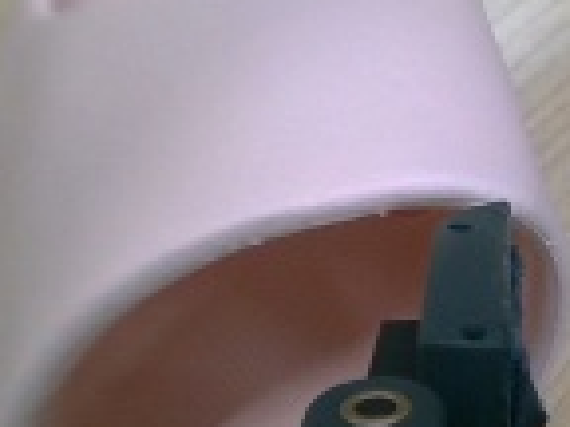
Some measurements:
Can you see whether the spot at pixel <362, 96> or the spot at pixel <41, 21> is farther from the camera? the spot at pixel <41, 21>
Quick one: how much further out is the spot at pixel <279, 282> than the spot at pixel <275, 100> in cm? around 5.3 cm
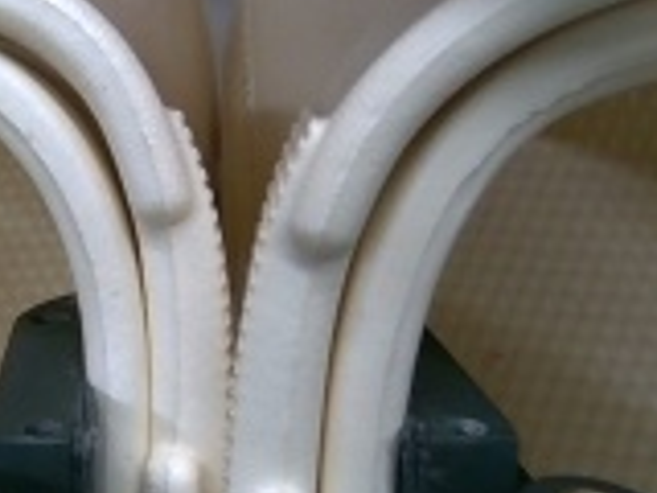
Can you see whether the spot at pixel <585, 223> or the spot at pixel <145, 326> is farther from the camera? the spot at pixel <585, 223>
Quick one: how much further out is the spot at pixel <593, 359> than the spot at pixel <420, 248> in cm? around 8.0 cm
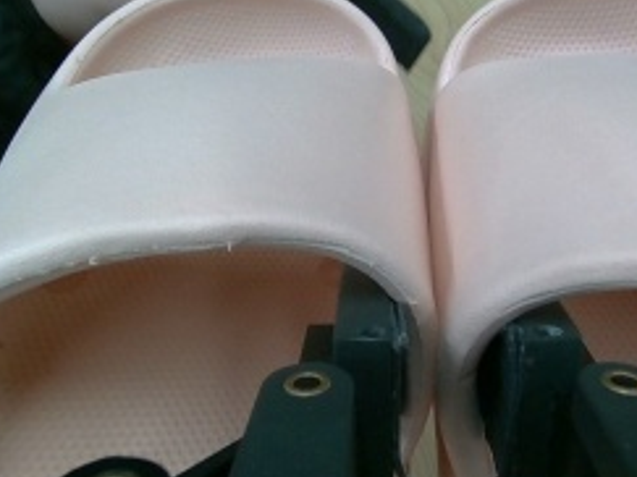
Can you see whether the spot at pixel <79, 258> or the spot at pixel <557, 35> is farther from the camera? the spot at pixel <557, 35>
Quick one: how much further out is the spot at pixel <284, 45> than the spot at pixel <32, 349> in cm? around 4.7 cm
